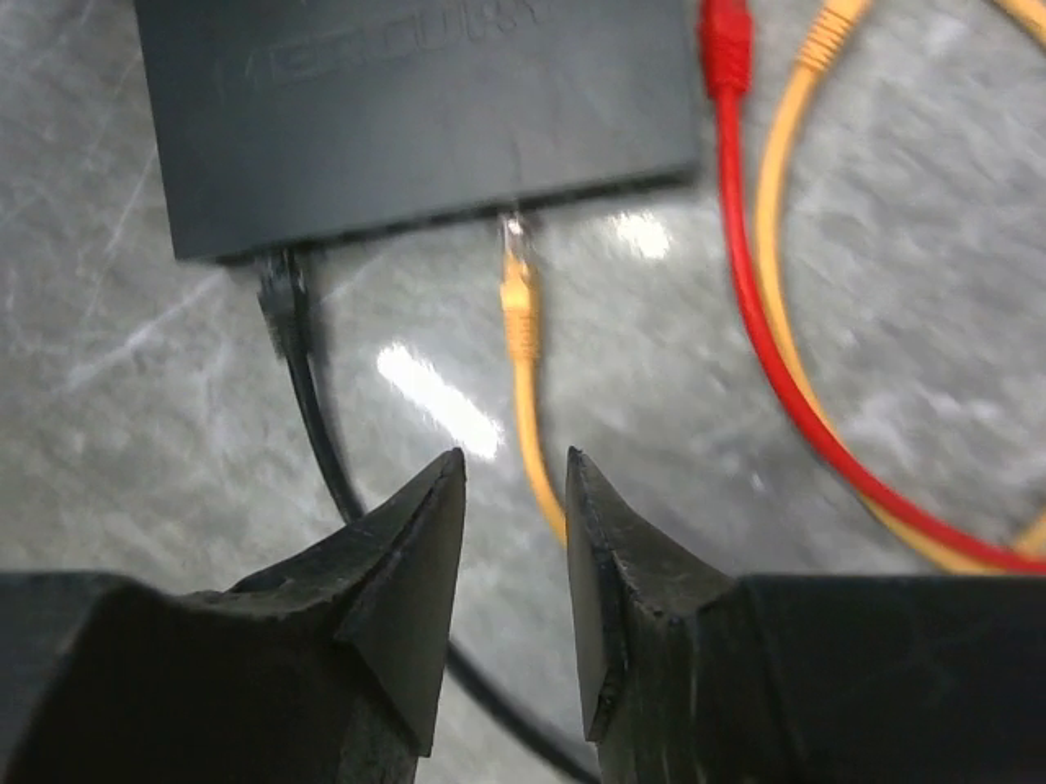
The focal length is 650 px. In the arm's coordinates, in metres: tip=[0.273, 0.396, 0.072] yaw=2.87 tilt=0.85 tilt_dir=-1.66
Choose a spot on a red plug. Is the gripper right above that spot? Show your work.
Red plug: pixel (724, 28)
Where the gripper would land: (555, 438)
Offset right in the image ~ 0.048 m
Offset up in the image ~ 0.114 m
Image right, in the arm's axes = (cos(yaw), sin(yaw)) = (cos(2.87), sin(2.87)) = (-0.963, 0.268)
Image up, in the arm's axes = (-sin(yaw), cos(yaw)) = (-0.268, -0.963)
Move = offset right * image right + offset up * image up = 0.048 * (-0.963, 0.268) + 0.114 * (-0.268, -0.963) = (-0.077, -0.097) m
Target = tip + move = (0.273, 0.396) + (-0.077, -0.097) = (0.196, 0.299) m
Length of the move = sqrt((-0.077)**2 + (-0.097)**2) = 0.124 m
Lined up (within 0.02 m)? 0.124 >= 0.02, so no
